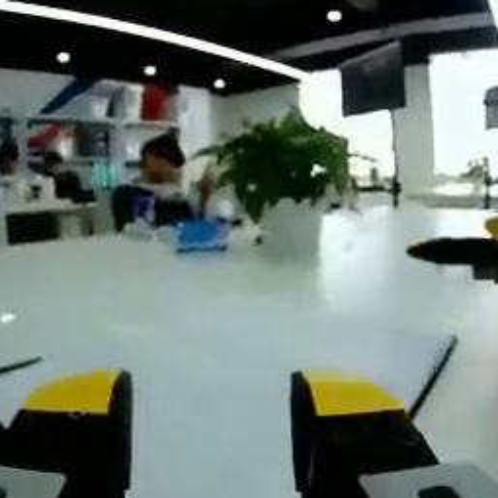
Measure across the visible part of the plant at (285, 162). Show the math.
Real size ~ 27.3 cm
Edge pixels: (226, 185), (344, 140)
Size in pixels = sqrt((344 - 226)**2 + (185 - 140)**2) = 126 px
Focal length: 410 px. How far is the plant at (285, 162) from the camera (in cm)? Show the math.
Depth = focal length * real size / size in pixels = 410 * 27.3 / 126 = 88.8 cm
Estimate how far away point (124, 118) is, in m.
5.774
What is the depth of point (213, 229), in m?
1.019
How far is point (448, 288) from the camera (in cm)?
55.9
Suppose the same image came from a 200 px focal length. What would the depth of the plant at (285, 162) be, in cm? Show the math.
Depth = focal length * real size / size in pixels = 200 * 27.3 / 126 = 43.3 cm
